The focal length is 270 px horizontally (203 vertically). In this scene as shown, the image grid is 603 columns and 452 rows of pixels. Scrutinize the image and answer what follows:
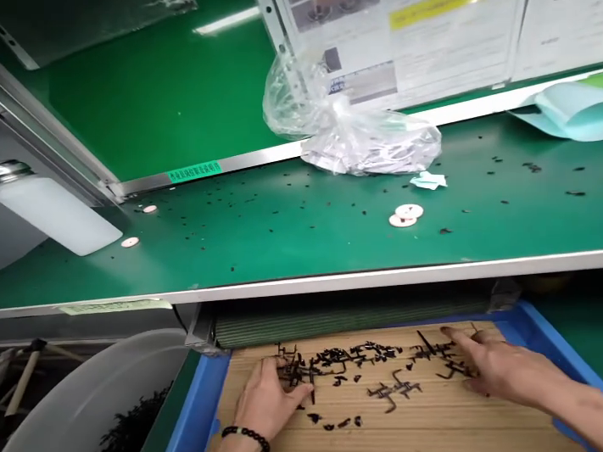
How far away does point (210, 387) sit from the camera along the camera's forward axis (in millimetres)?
455

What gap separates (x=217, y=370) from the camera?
18.92 inches

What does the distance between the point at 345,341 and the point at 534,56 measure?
57.1 cm

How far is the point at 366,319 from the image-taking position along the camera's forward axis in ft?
1.33

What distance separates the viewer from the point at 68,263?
0.984 ft

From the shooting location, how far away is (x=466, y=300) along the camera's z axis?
391 mm

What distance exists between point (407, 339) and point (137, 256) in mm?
468

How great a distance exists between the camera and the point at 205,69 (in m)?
0.50

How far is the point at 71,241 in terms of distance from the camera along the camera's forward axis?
0.28 metres

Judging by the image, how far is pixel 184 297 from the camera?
0.20 m

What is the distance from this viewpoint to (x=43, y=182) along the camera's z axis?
0.27 metres

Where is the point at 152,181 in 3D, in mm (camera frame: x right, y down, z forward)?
(-243, -96, 447)

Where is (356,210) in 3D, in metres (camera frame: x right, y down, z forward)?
(0.047, -0.017, 0.232)

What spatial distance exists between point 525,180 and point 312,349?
480 millimetres

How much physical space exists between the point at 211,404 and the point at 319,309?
0.31 metres

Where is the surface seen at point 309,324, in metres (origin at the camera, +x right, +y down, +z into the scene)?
(0.014, 0.210, 0.419)
